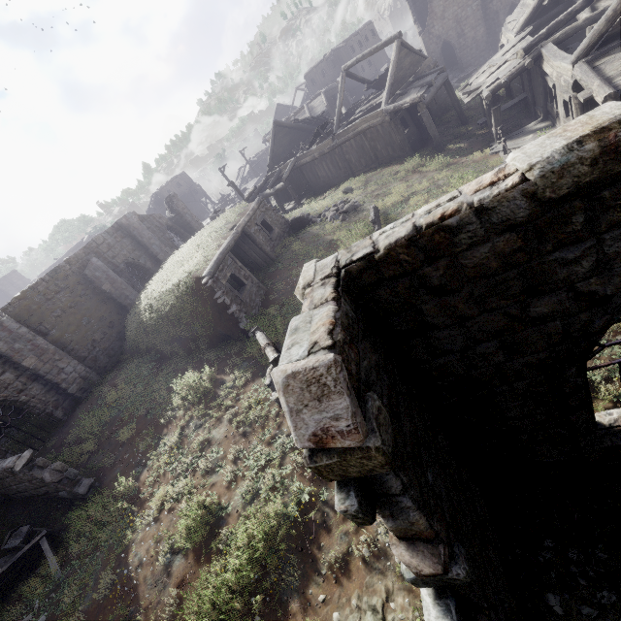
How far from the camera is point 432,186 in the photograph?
55.2 ft

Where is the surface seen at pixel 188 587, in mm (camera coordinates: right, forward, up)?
(-2529, 6449, -5754)

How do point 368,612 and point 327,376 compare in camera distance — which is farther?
point 368,612

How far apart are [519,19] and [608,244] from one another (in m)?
24.6

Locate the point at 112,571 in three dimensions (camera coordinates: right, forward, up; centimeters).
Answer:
(-469, 733, -615)

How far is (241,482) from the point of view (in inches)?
312

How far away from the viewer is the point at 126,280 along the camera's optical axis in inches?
725

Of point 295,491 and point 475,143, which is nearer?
point 295,491

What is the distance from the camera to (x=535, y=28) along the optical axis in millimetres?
16781

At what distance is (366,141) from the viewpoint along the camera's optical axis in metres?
22.2

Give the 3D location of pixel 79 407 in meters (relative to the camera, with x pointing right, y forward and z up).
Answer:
(-9.99, 13.40, -4.17)

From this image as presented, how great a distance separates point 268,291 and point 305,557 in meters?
10.6

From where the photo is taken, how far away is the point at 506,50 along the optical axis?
16.7 m

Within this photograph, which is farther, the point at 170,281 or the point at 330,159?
the point at 330,159

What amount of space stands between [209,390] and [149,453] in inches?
101

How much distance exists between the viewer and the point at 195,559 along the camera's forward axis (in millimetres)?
6820

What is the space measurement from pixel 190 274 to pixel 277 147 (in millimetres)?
24191

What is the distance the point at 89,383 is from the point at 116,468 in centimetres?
601

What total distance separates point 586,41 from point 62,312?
23.7 metres

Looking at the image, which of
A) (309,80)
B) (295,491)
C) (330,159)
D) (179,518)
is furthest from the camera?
(309,80)

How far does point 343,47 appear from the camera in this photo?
144 feet

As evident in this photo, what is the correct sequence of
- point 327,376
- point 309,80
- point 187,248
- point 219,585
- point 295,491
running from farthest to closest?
point 309,80, point 187,248, point 295,491, point 219,585, point 327,376

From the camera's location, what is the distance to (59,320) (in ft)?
47.8
